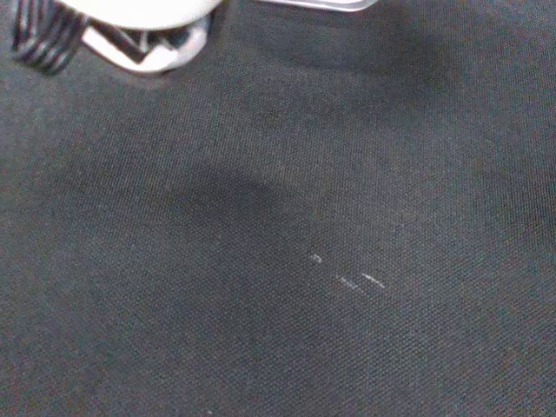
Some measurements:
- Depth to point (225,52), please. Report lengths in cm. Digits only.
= 16.4
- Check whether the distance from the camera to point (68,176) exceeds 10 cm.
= yes
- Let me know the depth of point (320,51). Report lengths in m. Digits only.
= 0.166
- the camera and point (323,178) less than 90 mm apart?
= no
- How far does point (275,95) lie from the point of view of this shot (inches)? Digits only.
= 6.2
